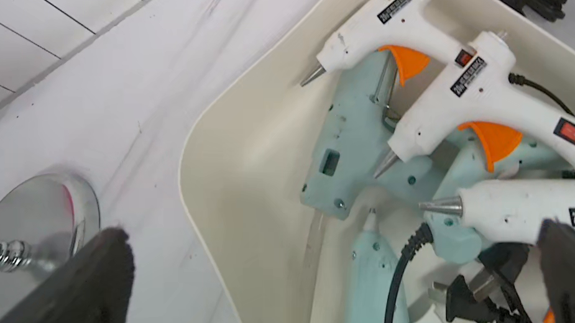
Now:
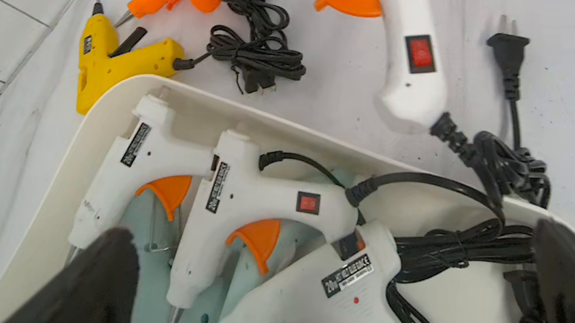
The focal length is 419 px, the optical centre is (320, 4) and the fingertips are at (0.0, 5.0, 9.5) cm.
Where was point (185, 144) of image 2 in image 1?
[433, 27]
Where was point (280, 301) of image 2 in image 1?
[525, 203]
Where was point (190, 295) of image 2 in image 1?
[411, 153]
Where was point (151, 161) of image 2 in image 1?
[402, 28]
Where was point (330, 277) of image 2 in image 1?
out of view
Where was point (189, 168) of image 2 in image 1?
[433, 49]
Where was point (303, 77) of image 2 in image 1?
[558, 19]
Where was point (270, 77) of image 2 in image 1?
[520, 6]
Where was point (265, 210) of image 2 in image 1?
[515, 118]
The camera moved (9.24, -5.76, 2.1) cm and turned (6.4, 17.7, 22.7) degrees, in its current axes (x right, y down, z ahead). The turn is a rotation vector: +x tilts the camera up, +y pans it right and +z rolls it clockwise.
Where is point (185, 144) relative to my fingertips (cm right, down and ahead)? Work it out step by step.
Match in image 1: (433, 27)
Lens distortion: small
Corrected for the turn = (433, 27) rotated by (-6.4, -17.7, -22.7) degrees = (314, 53)
Shift in x = 314 − 185 = 129 px
Pixels from centre = 314 − 320 = -6 px
Depth = (focal length × move right − pixels from centre × move ahead) ÷ shift = (419 × 9.24 − (-6) × 2.1) ÷ 129 = (3871.56 − (-12.6)) ÷ 129 = 3884.16 ÷ 129 = 30.1 cm
Right of the camera ≈ -9.7 cm
Down from the camera ≈ 9.4 cm
From the fingertips = (right, down, depth) − fingertips = (-9.7, 9.4, 30.1) − (0.0, 5.0, 9.5) = (-9.7, 4.4, 20.6) cm
Would closing now pinch that exact spot? no
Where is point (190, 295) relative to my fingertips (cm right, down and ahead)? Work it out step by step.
Match in image 1: (411, 153)
Lens distortion: small
Corrected for the turn = (411, 153) rotated by (-6.4, -17.7, -22.7) degrees = (344, 178)
Shift in x = 344 − 190 = 154 px
Pixels from centre = 344 − 320 = 24 px
Depth = (focal length × move right − pixels from centre × move ahead) ÷ shift = (419 × 9.24 − 24 × 2.1) ÷ 154 = (3871.56 − 50.4) ÷ 154 = 3821.16 ÷ 154 = 24.8 cm
Right of the camera ≈ -7.7 cm
Down from the camera ≈ 16.2 cm
From the fingertips = (right, down, depth) − fingertips = (-7.7, 16.2, 24.8) − (0.0, 5.0, 9.5) = (-7.7, 11.2, 15.3) cm
Would closing now pinch that exact spot? no
